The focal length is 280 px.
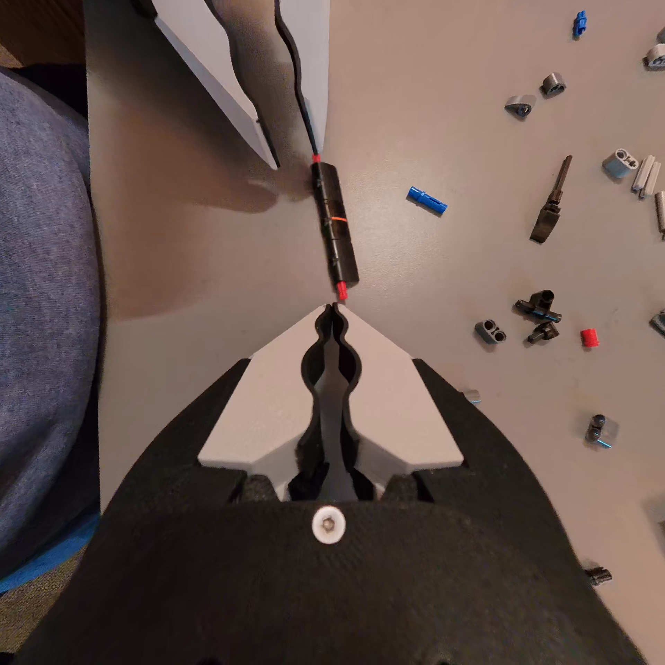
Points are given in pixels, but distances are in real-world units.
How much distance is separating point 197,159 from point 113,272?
8.3cm

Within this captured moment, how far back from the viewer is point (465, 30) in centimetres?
18.4

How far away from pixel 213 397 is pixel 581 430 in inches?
7.24

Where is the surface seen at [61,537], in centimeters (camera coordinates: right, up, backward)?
(-18.4, -13.9, -18.9)

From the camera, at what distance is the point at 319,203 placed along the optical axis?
0.541ft

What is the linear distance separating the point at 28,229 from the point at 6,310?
1.63 inches

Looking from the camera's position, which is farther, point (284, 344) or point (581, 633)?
point (284, 344)

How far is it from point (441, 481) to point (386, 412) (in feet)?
0.07

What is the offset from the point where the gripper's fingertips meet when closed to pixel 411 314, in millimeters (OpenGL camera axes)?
(44, -5, -4)

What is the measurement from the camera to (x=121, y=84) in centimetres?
17.3

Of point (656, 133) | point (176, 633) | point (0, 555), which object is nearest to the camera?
point (176, 633)

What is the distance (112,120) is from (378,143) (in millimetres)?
163

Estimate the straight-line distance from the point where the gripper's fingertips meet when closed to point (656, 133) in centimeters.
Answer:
23.3

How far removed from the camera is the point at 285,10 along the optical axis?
0.11 meters

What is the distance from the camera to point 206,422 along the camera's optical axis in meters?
0.07

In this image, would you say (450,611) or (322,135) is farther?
(322,135)

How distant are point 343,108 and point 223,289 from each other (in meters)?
0.14

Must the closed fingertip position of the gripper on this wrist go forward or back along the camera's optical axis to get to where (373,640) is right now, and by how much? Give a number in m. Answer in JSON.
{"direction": "back", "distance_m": 0.115}

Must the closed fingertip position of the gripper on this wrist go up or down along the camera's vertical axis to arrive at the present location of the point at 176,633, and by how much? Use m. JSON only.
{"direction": "down", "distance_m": 0.056}

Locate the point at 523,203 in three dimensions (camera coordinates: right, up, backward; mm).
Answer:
(115, 77, -168)

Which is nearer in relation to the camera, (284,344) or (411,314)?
(284,344)

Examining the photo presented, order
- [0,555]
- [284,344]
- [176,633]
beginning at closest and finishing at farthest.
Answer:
[176,633] < [284,344] < [0,555]

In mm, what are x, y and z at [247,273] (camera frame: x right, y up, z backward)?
(-48, 34, -158)

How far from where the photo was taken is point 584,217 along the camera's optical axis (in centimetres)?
16.7

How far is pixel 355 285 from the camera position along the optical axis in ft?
0.52

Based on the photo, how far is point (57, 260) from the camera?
0.425 feet

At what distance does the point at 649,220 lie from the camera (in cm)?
16.7
